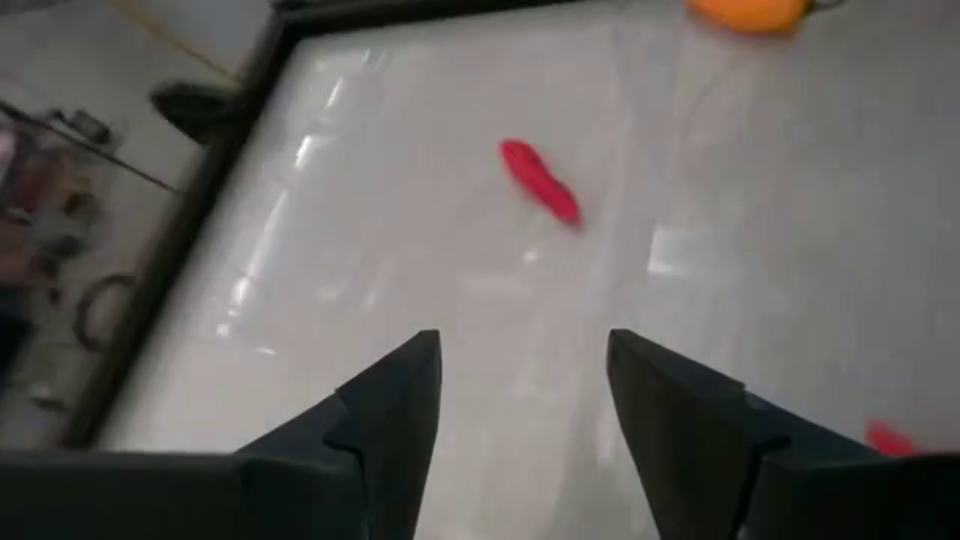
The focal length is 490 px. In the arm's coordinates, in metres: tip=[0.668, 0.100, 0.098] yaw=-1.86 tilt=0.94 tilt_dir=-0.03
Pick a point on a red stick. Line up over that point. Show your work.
Red stick: at (542, 180)
Spot straight below the gripper: (588, 436)
Offset right in the image ≈ -0.006 m
Offset up in the image ≈ 0.109 m
Image right, in the arm's axes = (cos(yaw), sin(yaw)) = (cos(-1.86), sin(-1.86)) = (-0.285, -0.958)
Image up, in the arm's axes = (-sin(yaw), cos(yaw)) = (0.958, -0.285)
Move = offset right × image right + offset up × image up = -0.006 × (-0.285, -0.958) + 0.109 × (0.958, -0.285) = (0.106, -0.025) m
New position = tip + move = (0.668, 0.100) + (0.106, -0.025) = (0.774, 0.075) m
Distance to move = √(0.106² + (-0.025)²) = 0.109 m
Lined up already (within 0.02 m)? 0.109 ≥ 0.02, so no
